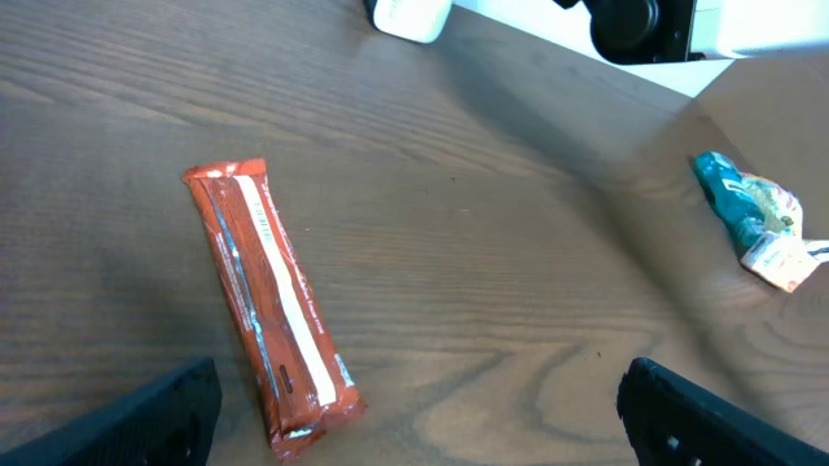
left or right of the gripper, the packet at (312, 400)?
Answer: left
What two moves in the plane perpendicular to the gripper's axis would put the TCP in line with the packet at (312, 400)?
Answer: Left by 2.0 inches and down by 3.7 inches
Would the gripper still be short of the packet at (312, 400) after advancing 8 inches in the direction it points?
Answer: No
